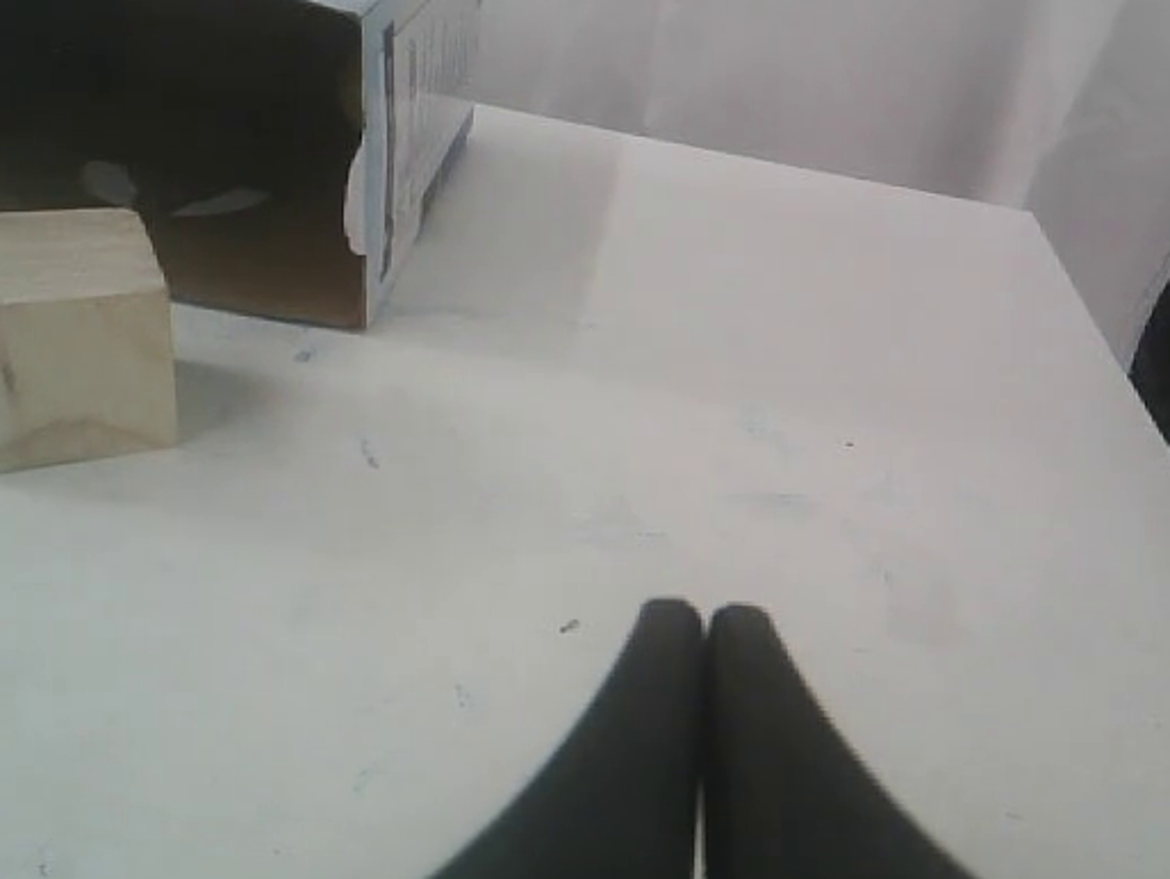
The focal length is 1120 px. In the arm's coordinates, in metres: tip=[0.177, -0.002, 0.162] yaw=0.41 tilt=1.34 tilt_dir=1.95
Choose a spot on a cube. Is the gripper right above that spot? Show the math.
Cube: at (78, 374)
Where the gripper would land: below the picture
Offset right in the picture ≈ -0.175 m
Offset up in the picture ≈ 0.212 m
Picture right, in the arm's axes = (cos(yaw), sin(yaw)) = (cos(0.41), sin(0.41)) = (0.917, 0.399)
Picture up, in the arm's axes = (-sin(yaw), cos(yaw)) = (-0.399, 0.917)
Move = offset right × picture right + offset up × picture up = -0.175 × (0.917, 0.399) + 0.212 × (-0.399, 0.917) = (-0.245, 0.125) m
Goal = tip + move = (0.177, -0.002) + (-0.245, 0.125) = (-0.068, 0.123) m
Distance to move = √((-0.245)² + 0.125²) = 0.275 m
Lined up (within 0.02 m)? 0.275 ≥ 0.02, so no
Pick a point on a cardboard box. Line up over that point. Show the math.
Cardboard box: at (235, 67)
Where the gripper would land: below the picture
Offset right in the picture ≈ -0.158 m
Offset up in the picture ≈ 0.318 m
Picture right, in the arm's axes = (cos(yaw), sin(yaw)) = (cos(0.41), sin(0.41)) = (0.917, 0.399)
Picture up, in the arm's axes = (-sin(yaw), cos(yaw)) = (-0.399, 0.917)
Move = offset right × picture right + offset up × picture up = -0.158 × (0.917, 0.399) + 0.318 × (-0.399, 0.917) = (-0.272, 0.229) m
Goal = tip + move = (0.177, -0.002) + (-0.272, 0.229) = (-0.095, 0.227) m
Distance to move = √((-0.272)² + 0.229²) = 0.356 m
Already lined up (within 0.02 m)? 0.356 ≥ 0.02, so no
